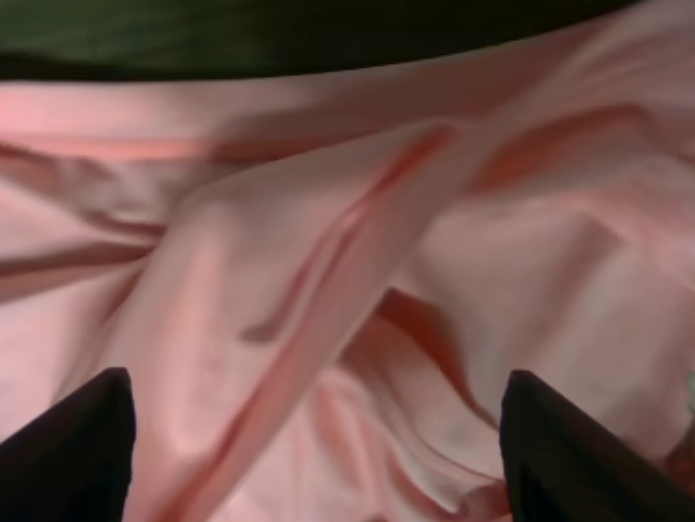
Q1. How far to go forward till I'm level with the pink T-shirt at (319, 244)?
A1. 6.1cm ahead.

